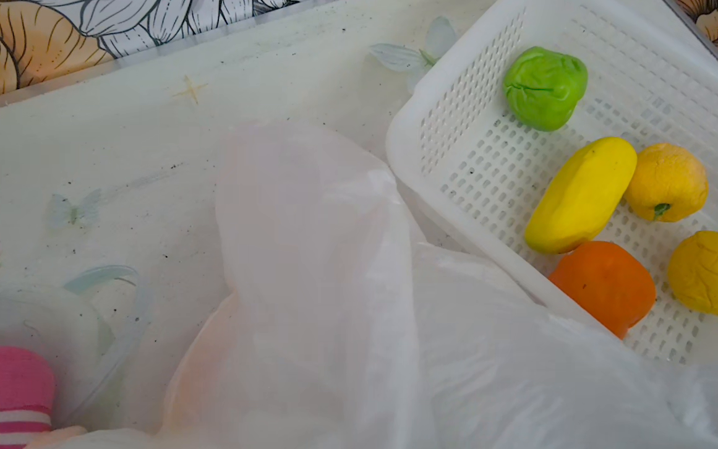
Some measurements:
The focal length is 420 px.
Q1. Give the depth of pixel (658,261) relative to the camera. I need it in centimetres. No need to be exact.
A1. Roughly 39cm

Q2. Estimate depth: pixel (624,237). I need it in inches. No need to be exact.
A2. Roughly 16in

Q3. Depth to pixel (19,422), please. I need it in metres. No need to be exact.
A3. Roughly 0.28m

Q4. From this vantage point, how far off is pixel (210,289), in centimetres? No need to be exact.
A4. Roughly 36cm

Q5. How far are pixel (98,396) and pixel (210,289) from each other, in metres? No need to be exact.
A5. Roughly 0.10m

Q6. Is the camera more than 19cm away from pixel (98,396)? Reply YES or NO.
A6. YES

